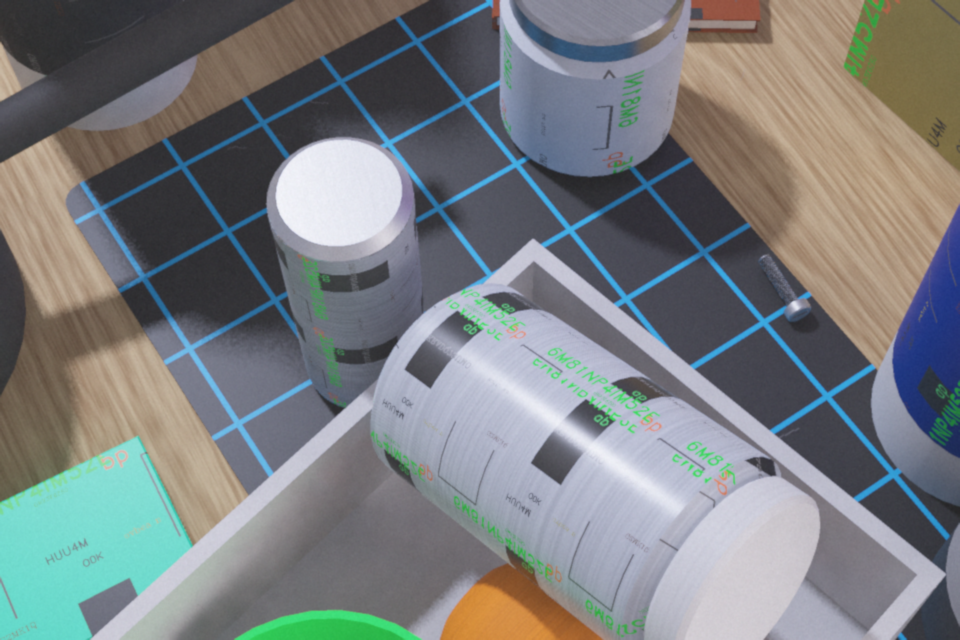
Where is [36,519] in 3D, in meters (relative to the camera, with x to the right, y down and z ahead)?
(-0.176, 0.079, 0.613)

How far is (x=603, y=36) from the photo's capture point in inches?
24.83

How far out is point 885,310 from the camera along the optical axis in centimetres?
68.5

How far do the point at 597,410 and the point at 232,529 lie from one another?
0.476 ft

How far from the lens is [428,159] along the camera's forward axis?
2.370ft

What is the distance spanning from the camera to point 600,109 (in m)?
0.664

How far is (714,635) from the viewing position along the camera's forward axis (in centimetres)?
49.1

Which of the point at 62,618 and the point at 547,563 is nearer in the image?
the point at 547,563

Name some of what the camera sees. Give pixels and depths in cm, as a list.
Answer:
- jar [590, 474]: 49.3 cm

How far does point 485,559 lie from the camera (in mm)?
627

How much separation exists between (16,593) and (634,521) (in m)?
0.259

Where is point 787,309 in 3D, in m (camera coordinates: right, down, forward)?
(0.134, -0.005, 0.673)

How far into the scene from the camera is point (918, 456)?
0.626m

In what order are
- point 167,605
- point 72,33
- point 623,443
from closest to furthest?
point 623,443
point 167,605
point 72,33

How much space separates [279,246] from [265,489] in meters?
0.089

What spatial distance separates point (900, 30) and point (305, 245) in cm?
30.9

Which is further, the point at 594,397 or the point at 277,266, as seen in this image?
the point at 277,266

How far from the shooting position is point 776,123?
0.733 meters
